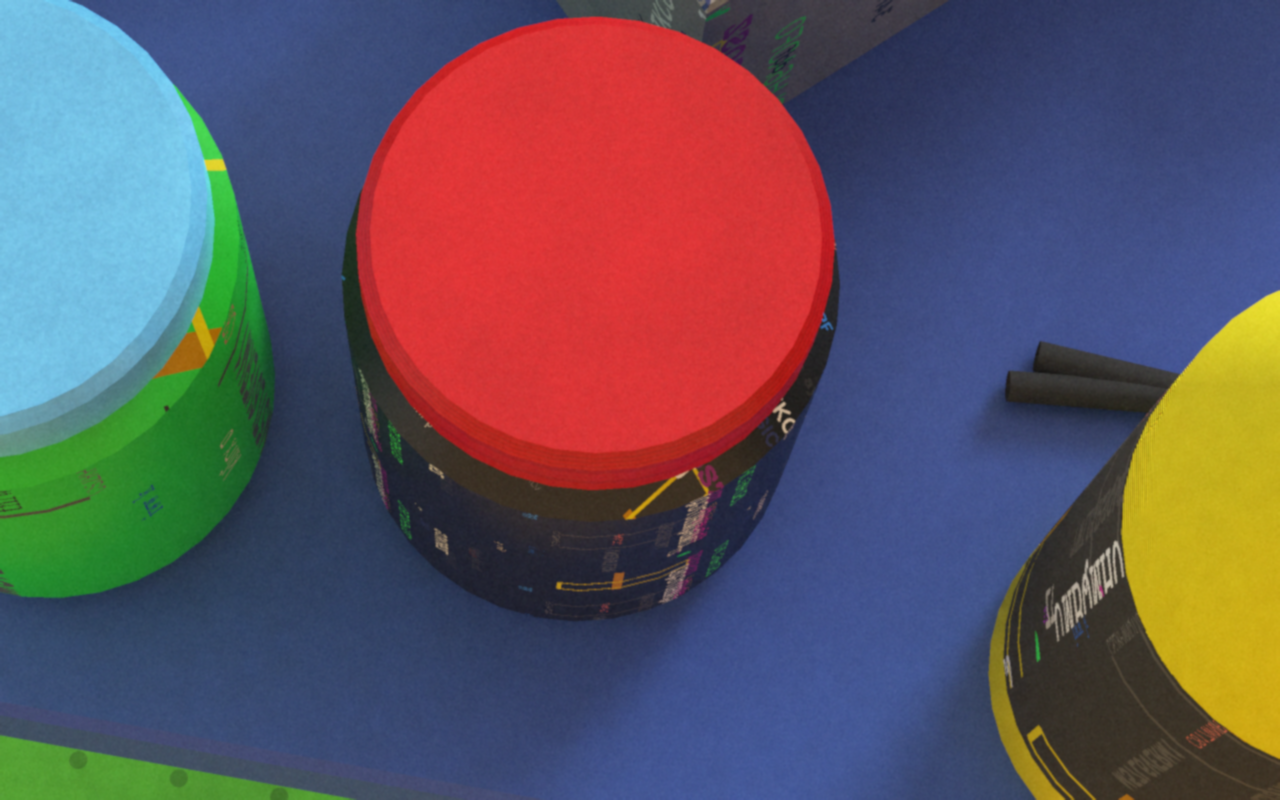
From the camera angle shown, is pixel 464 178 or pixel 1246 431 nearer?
pixel 1246 431

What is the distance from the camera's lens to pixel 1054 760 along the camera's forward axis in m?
0.454

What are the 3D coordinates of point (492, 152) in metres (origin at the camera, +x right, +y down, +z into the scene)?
(-0.021, -0.034, 0.400)

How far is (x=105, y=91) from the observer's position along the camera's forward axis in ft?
1.310

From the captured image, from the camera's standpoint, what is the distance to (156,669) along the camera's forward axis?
47.7 centimetres

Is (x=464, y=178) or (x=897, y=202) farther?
(x=897, y=202)

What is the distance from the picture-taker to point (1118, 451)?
0.411m

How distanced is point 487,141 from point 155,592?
4.76 inches

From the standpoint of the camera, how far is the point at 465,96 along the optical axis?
1.320 ft

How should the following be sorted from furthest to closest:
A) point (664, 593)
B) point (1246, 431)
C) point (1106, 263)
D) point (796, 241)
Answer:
point (1106, 263), point (664, 593), point (796, 241), point (1246, 431)

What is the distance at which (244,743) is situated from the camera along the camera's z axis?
18.69 inches

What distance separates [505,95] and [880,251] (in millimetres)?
119

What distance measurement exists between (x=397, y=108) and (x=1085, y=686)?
167 mm

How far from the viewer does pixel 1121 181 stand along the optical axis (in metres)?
0.509

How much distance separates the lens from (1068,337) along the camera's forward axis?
1.644 ft

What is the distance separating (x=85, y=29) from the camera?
402mm

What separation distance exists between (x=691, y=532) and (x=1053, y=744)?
0.069 m

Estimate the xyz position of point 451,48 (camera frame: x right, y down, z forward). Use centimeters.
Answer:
(-3.3, -6.2, 51.0)

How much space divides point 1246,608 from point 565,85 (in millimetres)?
121

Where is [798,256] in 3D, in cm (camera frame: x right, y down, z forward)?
(2.2, -2.0, 39.9)

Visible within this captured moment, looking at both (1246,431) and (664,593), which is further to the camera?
(664,593)

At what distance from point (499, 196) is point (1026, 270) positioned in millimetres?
137

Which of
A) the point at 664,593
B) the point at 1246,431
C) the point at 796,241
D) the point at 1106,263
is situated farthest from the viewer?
the point at 1106,263
